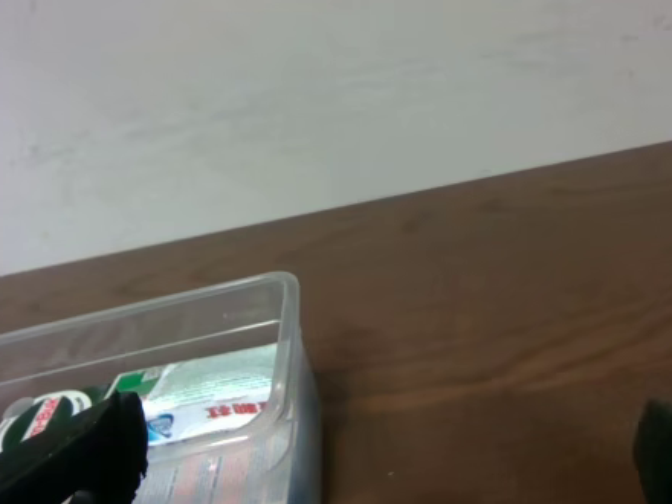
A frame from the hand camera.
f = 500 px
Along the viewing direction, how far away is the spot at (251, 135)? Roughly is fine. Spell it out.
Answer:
twenty-three inches
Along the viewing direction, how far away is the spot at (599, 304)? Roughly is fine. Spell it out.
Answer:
fourteen inches
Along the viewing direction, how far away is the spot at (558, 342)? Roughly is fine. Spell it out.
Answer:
thirteen inches
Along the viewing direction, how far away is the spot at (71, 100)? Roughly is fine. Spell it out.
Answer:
twenty-three inches
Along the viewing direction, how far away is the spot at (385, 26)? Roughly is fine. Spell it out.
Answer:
twenty inches
